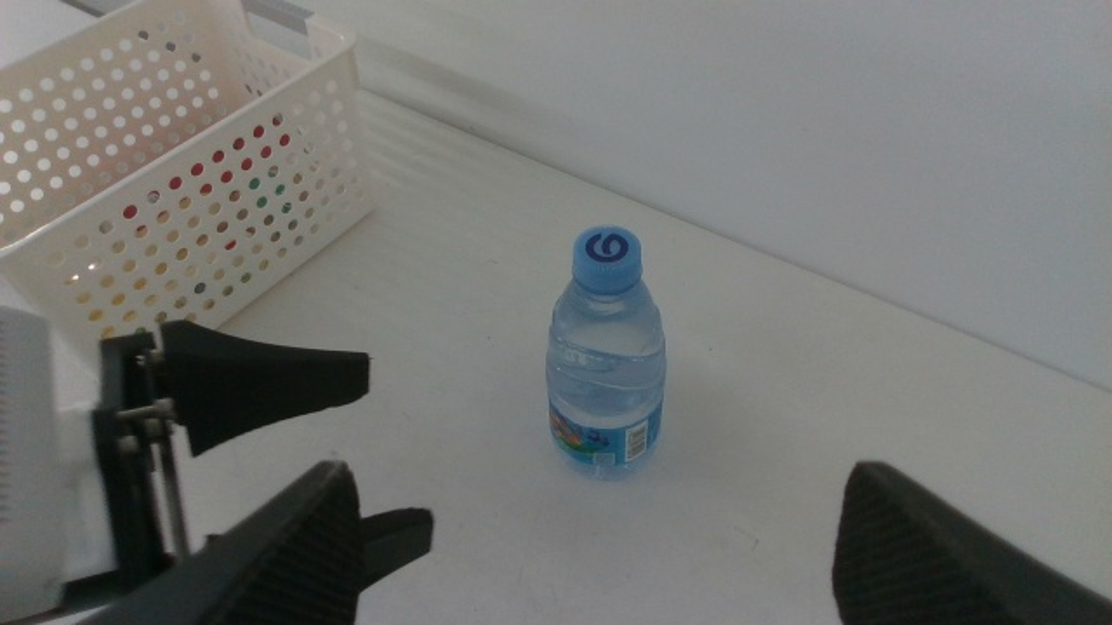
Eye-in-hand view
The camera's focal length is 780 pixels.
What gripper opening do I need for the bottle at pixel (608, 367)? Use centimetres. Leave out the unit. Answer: 5.8
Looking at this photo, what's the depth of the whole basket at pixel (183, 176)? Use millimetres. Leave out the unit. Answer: 462
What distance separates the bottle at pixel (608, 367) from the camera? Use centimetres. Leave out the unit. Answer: 38.0
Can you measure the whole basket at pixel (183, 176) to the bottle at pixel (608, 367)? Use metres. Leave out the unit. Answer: 0.278
